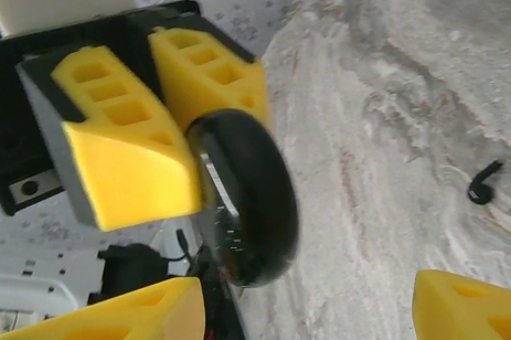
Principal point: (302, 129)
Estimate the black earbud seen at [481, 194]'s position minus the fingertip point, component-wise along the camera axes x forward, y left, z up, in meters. (0.196, -0.119, -0.008)
